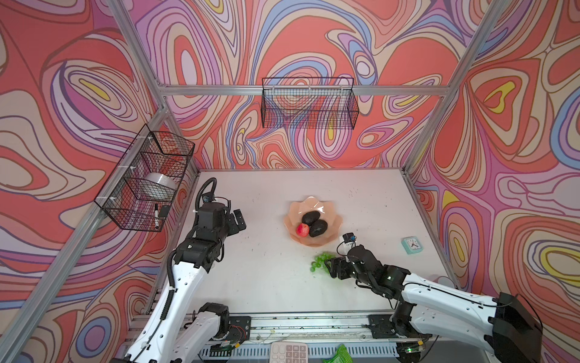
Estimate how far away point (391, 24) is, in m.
0.780
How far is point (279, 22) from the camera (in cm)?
77.4
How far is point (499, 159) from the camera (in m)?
0.716
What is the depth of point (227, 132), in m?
1.095
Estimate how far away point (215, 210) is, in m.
0.554
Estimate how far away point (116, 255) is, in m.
0.705
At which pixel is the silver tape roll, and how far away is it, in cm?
(162, 178), 74.9 cm
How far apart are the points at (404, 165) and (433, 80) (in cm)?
47.2
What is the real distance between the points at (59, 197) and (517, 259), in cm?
125.6
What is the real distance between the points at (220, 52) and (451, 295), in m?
1.039
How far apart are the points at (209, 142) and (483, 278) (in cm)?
127.7
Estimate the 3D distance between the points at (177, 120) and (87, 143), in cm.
46.5
